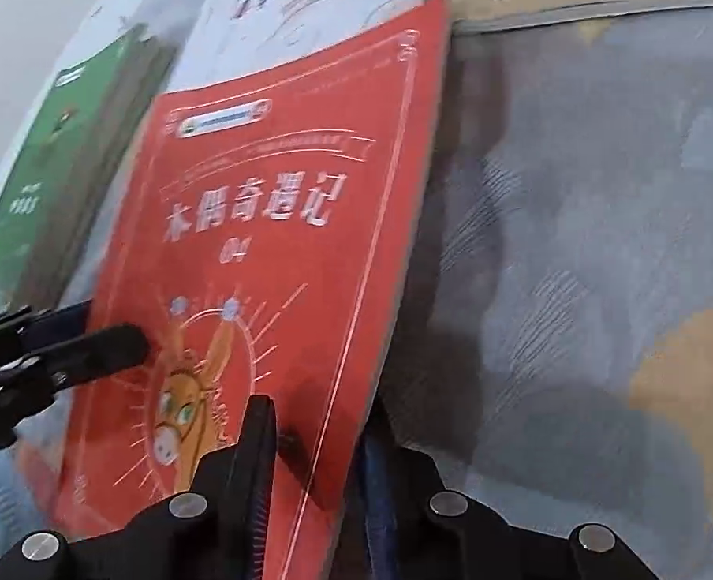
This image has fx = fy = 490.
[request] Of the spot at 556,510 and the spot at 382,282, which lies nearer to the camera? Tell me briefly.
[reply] It's the spot at 556,510.
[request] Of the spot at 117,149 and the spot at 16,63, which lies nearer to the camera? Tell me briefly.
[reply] It's the spot at 117,149.
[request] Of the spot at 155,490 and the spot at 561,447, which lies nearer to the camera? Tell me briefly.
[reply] It's the spot at 561,447.
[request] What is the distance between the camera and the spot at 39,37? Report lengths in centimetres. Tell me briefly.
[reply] 120.3 cm from the camera.
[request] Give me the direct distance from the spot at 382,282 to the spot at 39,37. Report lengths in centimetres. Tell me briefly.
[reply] My estimate is 172.2 cm.
